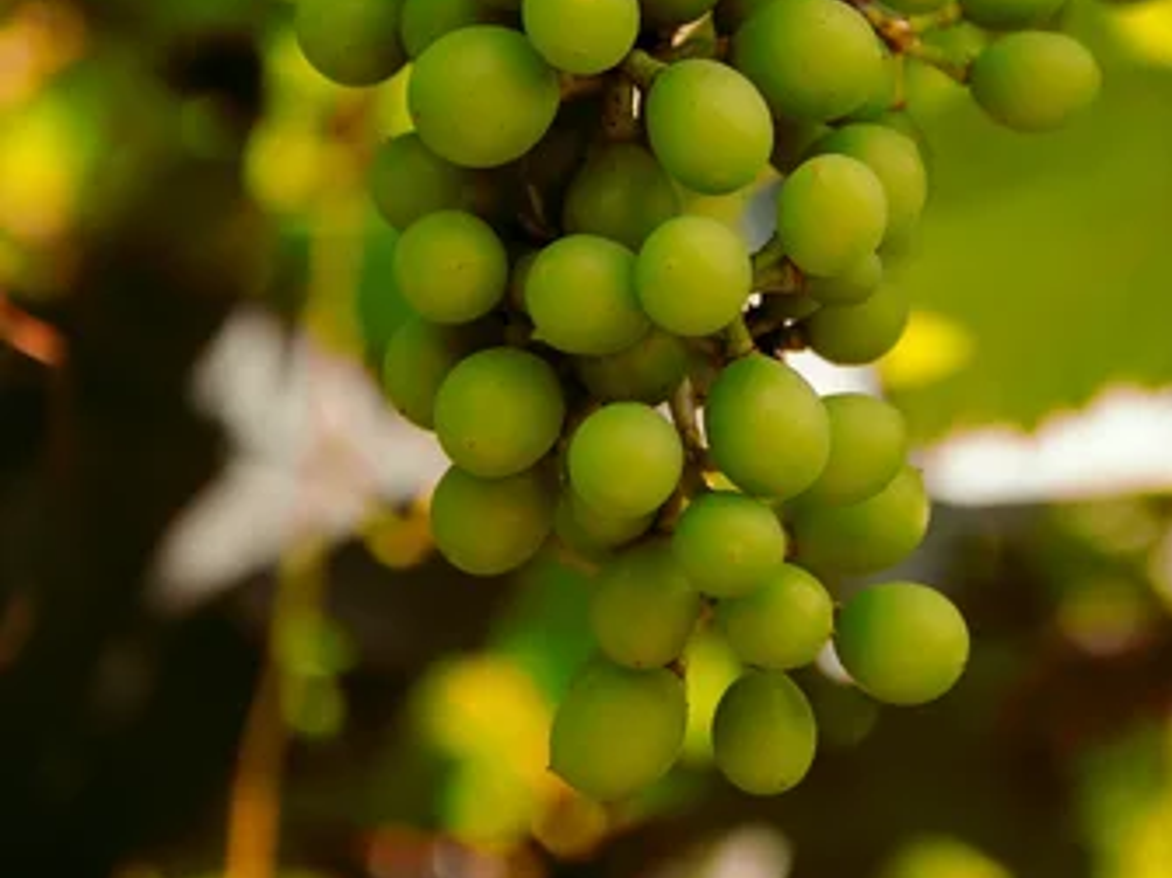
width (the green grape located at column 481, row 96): 1.6 cm
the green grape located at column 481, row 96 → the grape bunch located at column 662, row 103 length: 1.9 cm
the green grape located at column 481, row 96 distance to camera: 39.5 cm
